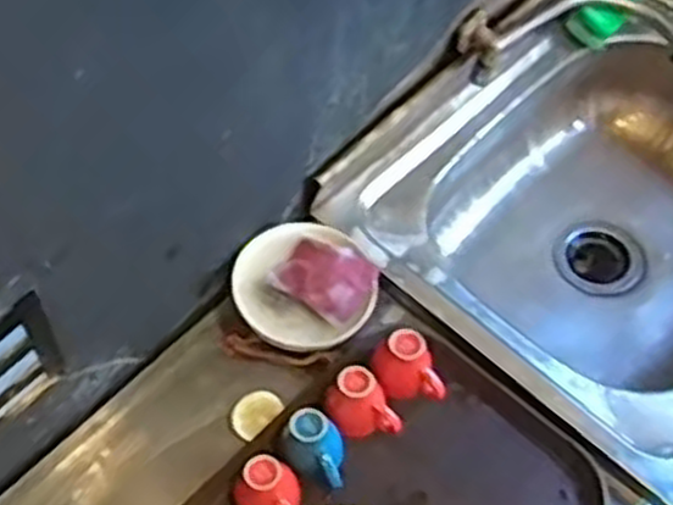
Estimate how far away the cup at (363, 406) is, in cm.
90.0
